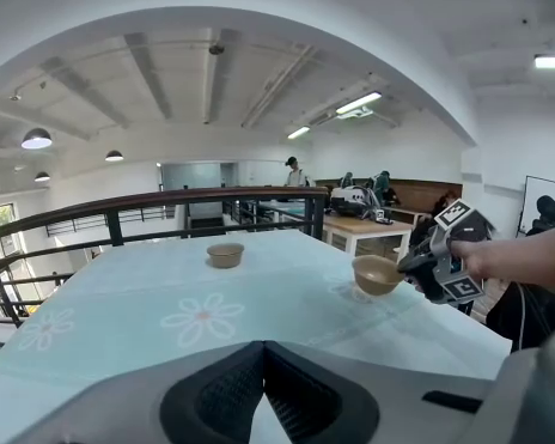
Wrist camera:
- Is the distance from the camera to the dark railing at <117, 218> smaller than the distance from the camera to the surface at <372, 216>? Write 1 for yes and 0 for no.
- 1
- How far does the camera sit from the surface at <146, 152>? Tell me briefly.
- 4.85 m or so.
- what depth is the surface at <273, 248> at
Tell me briefly.
- Approximately 0.71 m.
- which is nearer, the surface at <414, 201> or the surface at <349, 160>
Answer in a sentence.
- The surface at <414, 201> is the nearer one.
- What depth does the camera see the surface at <401, 172> at? Tell me briefly.
- Estimated at 4.14 m.
- how far between the dark railing at <117, 218> and the surface at <273, 248>
Tell me briefly.
- Roughly 0.86 m in a straight line.
